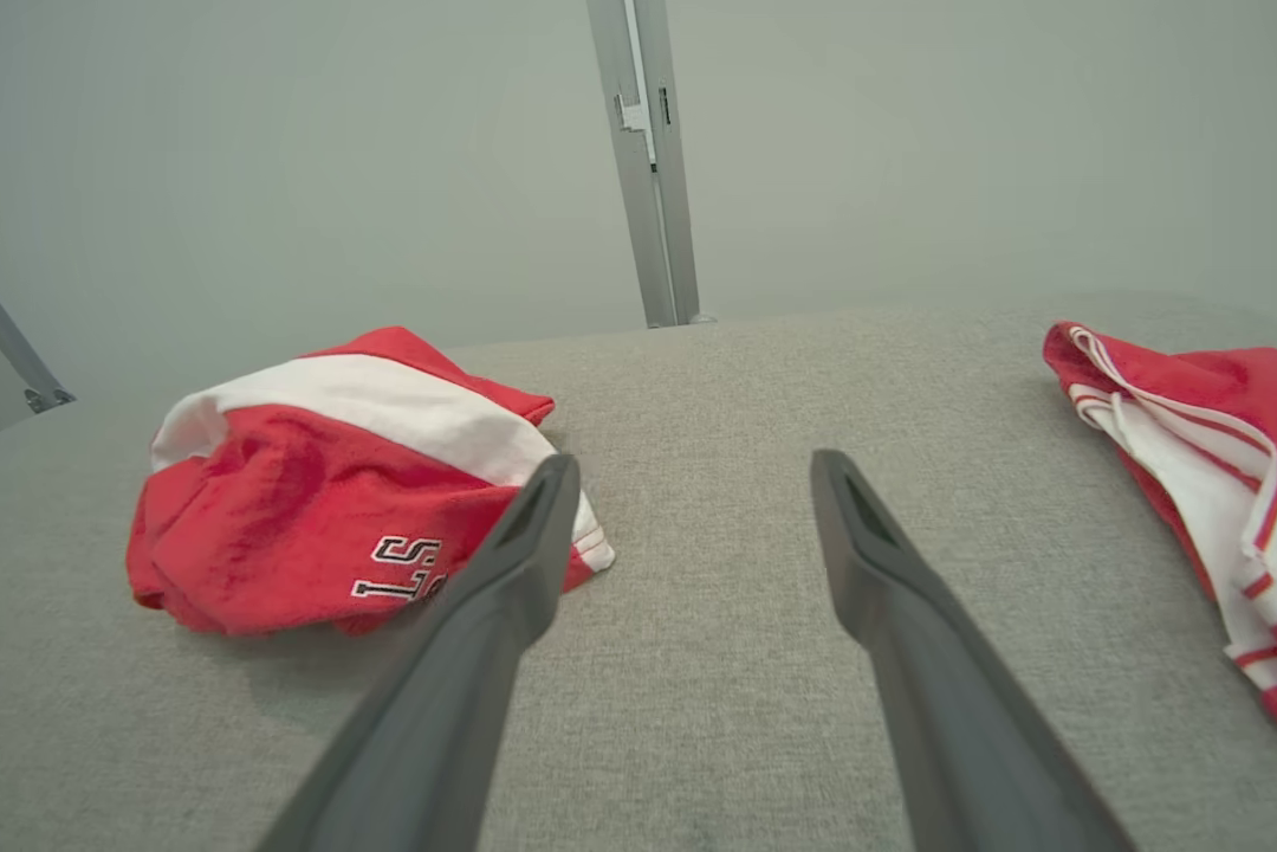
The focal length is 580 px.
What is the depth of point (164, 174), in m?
0.64
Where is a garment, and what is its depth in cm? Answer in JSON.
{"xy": [341, 465], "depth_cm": 19.1}
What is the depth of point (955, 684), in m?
0.07
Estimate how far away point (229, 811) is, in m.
0.18
